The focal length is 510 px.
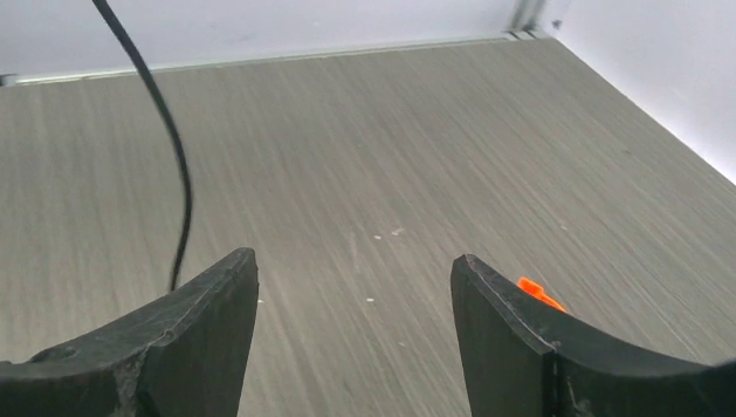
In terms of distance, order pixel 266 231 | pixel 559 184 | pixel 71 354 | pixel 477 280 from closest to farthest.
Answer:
pixel 71 354 → pixel 477 280 → pixel 266 231 → pixel 559 184

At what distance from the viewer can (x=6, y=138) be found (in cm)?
38.1

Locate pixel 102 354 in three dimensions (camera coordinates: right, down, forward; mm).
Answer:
(-39, 21, 74)

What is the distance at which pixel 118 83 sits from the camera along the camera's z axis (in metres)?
0.45

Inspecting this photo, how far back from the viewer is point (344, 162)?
1.415ft

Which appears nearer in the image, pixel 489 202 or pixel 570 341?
pixel 570 341

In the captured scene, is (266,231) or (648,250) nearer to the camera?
(266,231)

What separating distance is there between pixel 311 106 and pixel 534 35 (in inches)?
15.75

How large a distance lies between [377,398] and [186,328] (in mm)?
227

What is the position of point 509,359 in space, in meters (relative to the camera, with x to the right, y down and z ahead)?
(0.026, 0.027, 0.092)

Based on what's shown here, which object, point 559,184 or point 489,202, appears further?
point 559,184

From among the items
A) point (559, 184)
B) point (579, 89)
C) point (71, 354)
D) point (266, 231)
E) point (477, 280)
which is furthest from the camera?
point (579, 89)

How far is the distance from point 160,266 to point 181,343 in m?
0.26

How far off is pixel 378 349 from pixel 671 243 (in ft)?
0.94

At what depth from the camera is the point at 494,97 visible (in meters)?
0.55

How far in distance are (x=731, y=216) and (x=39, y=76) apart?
679 millimetres

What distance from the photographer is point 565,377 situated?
6.8 cm

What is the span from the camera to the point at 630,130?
0.55m

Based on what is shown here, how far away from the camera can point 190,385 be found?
92 mm

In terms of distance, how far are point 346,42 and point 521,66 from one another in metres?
0.22

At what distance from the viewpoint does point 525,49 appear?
0.64 metres

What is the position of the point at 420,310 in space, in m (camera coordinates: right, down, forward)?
(0.035, 0.069, 0.343)

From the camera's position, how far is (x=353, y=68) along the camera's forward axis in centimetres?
53.5
